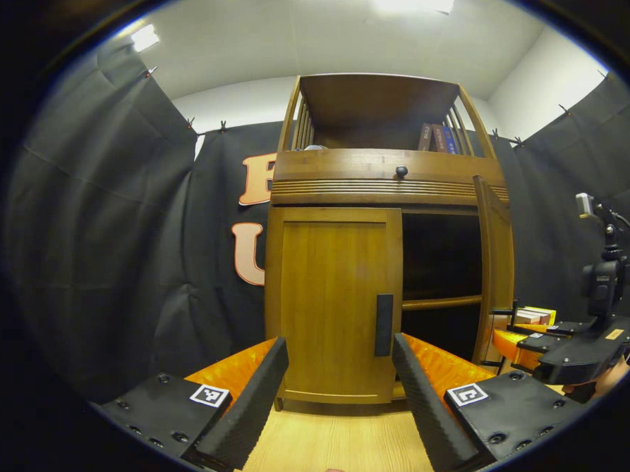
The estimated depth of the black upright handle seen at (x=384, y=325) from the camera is 37.0 cm.
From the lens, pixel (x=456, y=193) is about 41.7 cm away.
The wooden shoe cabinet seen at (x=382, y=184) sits 45.3 cm from the camera.
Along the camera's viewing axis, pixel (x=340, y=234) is 44.8 cm out.
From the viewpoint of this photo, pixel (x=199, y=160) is 114.5 cm away.
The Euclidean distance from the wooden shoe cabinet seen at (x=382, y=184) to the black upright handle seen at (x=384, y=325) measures 32.6 cm.
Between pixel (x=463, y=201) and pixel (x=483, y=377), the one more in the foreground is pixel (x=483, y=377).
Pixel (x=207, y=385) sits 7.3 cm from the camera.
